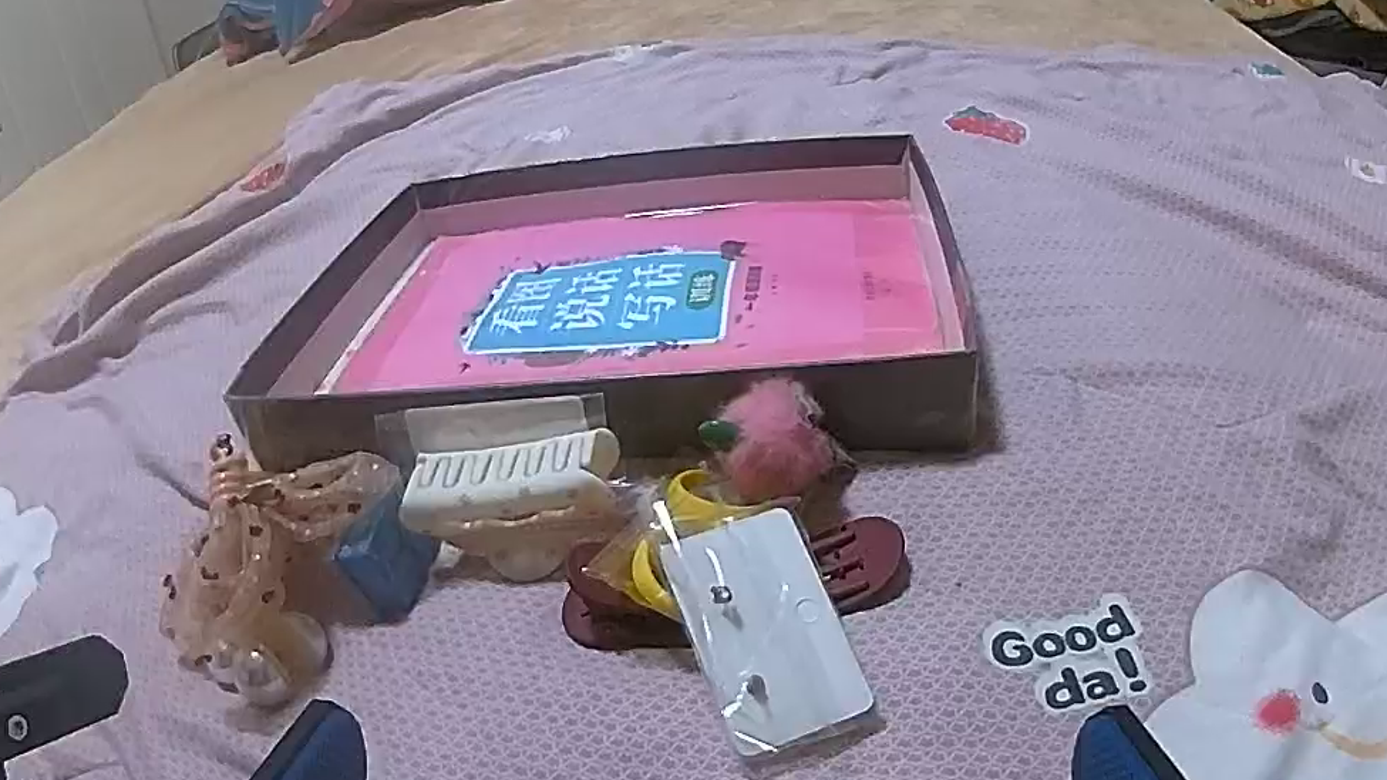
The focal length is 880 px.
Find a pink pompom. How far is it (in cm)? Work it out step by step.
Pixel: (778, 453)
Edges: (744, 392), (796, 496)
Apparent size = √((796 - 744)² + (496 - 392)²) = 116 px
Actual size ≈ 3.8 cm
Distance = focal length · actual size / apparent size = 880 · 3.8 / 116 = 28.8 cm
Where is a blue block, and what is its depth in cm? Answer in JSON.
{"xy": [390, 561], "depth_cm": 28.2}
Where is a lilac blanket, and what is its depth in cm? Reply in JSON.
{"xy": [1354, 471], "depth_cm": 26.9}
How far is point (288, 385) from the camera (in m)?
0.375
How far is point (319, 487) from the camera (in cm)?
27.5
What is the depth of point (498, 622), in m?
0.277
